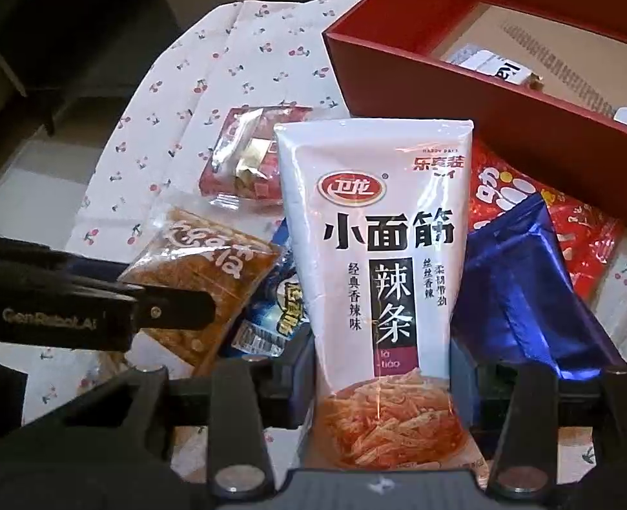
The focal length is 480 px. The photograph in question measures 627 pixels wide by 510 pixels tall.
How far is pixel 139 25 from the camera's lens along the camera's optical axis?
22.99 inches

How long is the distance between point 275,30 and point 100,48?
0.417 metres

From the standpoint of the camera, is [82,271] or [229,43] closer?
[82,271]

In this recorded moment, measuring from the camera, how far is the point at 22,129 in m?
1.096

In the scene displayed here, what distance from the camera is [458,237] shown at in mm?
145

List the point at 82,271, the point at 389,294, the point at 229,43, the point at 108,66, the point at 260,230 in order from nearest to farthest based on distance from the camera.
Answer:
the point at 389,294
the point at 82,271
the point at 260,230
the point at 229,43
the point at 108,66

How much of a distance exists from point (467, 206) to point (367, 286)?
0.042 meters

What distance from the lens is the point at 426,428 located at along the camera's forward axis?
12.4 cm

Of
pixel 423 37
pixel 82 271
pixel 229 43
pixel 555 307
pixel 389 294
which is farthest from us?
pixel 229 43

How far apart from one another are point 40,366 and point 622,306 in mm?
365

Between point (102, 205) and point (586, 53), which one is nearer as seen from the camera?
point (586, 53)

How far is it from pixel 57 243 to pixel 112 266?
0.693 m

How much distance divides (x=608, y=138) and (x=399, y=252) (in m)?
0.131

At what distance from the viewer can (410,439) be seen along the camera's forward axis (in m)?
0.123

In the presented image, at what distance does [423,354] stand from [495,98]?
154 mm

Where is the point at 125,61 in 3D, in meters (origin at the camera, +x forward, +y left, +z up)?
(0.669, 0.302, 0.292)

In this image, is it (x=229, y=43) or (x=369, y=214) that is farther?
(x=229, y=43)

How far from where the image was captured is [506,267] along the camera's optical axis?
20.4cm

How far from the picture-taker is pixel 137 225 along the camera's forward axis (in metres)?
0.336

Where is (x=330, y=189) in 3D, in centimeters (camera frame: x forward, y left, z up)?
(15.2, -0.5, 2.1)

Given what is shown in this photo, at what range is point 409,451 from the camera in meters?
0.122

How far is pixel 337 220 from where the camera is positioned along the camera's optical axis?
14.9 centimetres

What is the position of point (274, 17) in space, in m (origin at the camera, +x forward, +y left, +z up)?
(0.428, 0.043, 0.229)
